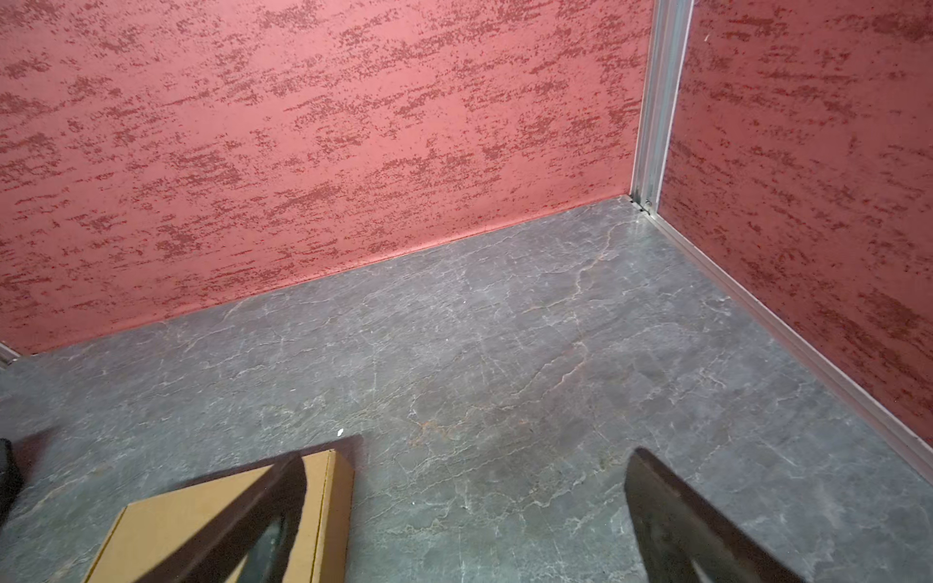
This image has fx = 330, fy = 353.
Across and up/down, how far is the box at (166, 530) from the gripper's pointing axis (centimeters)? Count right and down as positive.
-24.3, 20.8
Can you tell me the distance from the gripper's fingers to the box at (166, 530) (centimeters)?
33.4
